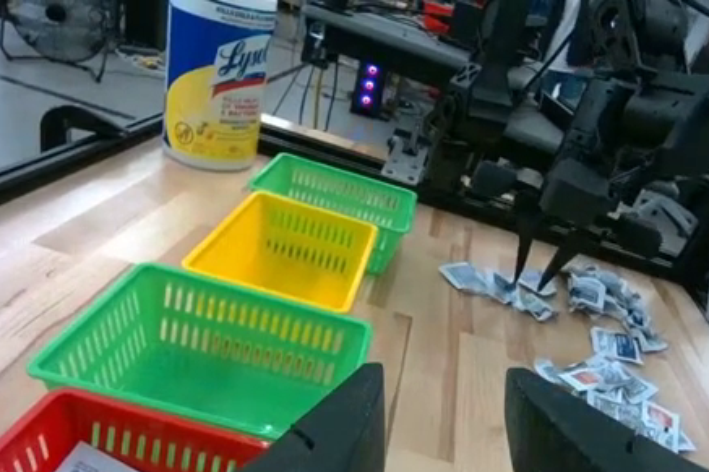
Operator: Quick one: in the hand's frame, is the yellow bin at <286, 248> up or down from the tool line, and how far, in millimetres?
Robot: Down 68 mm
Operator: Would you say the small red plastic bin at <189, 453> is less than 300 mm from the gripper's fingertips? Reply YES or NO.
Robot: YES
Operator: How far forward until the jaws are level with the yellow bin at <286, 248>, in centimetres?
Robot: About 37.1 cm
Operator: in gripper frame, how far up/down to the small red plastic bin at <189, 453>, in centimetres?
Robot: Down 9.4 cm
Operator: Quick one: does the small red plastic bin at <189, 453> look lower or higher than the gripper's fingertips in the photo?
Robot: Lower
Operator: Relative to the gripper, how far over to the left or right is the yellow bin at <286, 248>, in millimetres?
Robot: Left 119 mm
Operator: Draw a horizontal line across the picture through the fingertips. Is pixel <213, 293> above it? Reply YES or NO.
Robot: YES
